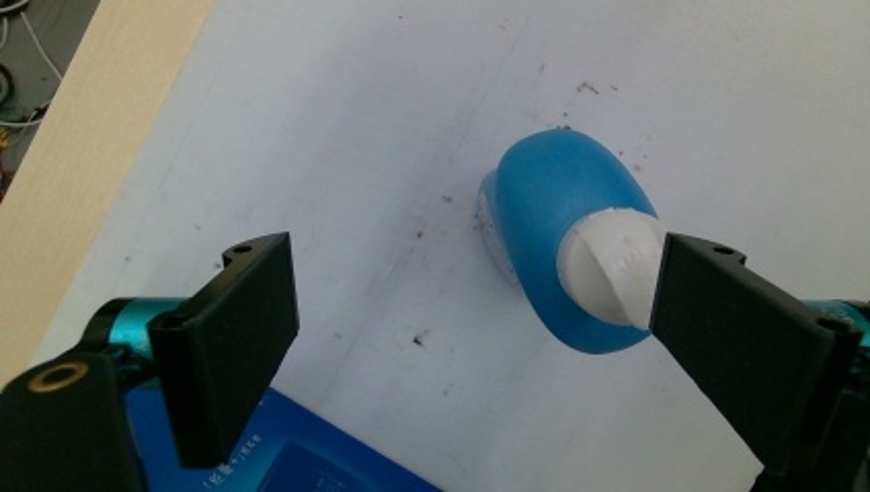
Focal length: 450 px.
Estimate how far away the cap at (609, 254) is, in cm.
12.7
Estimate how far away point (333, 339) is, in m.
0.322
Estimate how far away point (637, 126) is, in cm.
30.5
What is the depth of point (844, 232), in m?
0.302
